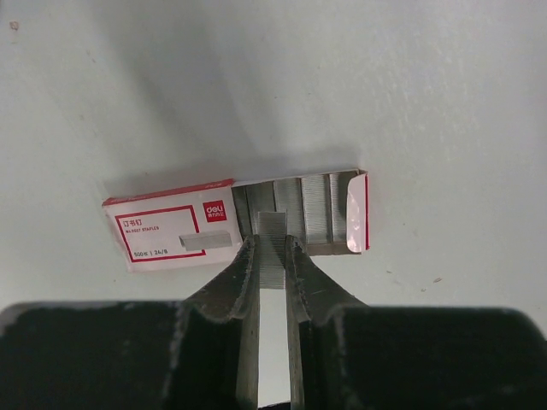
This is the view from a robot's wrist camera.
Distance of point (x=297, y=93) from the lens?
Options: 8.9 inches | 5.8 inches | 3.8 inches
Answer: 5.8 inches
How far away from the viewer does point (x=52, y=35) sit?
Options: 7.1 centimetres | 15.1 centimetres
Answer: 15.1 centimetres
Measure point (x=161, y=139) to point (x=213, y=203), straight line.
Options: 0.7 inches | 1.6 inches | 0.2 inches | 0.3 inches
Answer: 1.6 inches
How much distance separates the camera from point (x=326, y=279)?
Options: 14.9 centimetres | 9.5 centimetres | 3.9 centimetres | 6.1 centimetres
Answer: 9.5 centimetres
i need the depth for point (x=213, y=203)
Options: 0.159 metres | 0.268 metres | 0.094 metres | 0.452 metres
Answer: 0.159 metres
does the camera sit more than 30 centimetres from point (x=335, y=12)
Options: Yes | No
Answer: No
